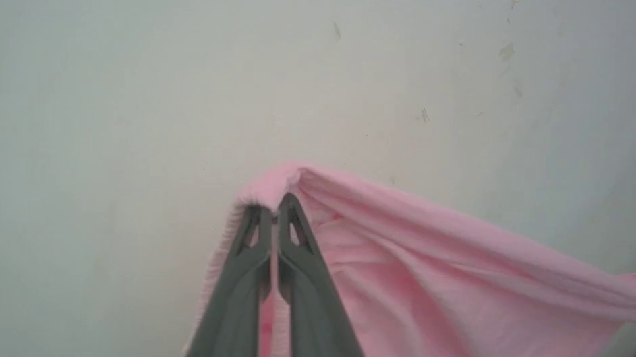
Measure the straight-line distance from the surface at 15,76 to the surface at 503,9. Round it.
They're about 0.40 m apart.
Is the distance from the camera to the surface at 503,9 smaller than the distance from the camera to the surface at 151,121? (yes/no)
No
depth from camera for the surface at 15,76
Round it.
The camera is 0.20 m from the surface at 15,76.
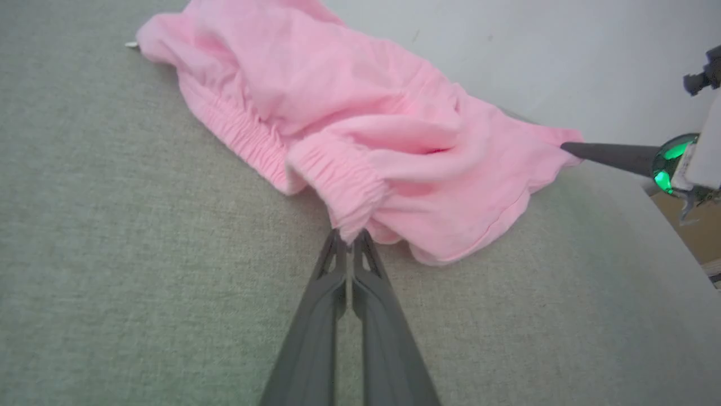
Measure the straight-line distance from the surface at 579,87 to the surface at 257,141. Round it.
They're about 0.70 m apart.
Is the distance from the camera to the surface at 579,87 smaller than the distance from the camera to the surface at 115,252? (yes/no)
No
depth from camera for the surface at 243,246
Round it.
The camera is 0.14 m from the surface at 243,246.
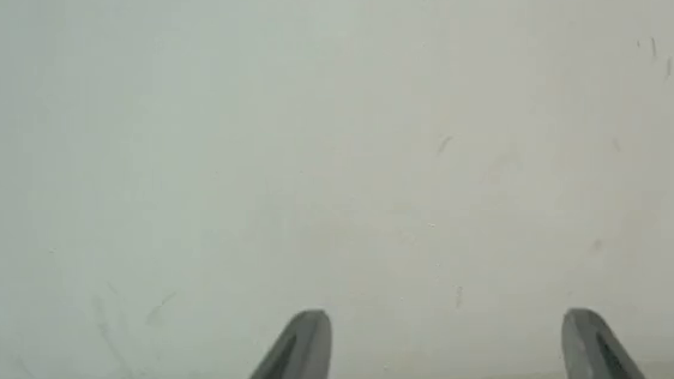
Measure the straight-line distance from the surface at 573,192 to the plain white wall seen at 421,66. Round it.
They're about 0.16 m apart.
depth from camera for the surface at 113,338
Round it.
The camera is 0.46 m from the surface at 113,338.
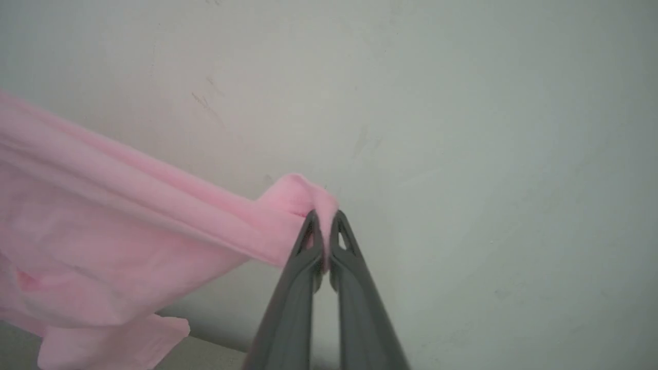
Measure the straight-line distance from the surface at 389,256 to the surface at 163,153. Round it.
They're about 0.31 m apart.
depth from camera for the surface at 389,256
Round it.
The camera is 0.33 m from the surface at 389,256.
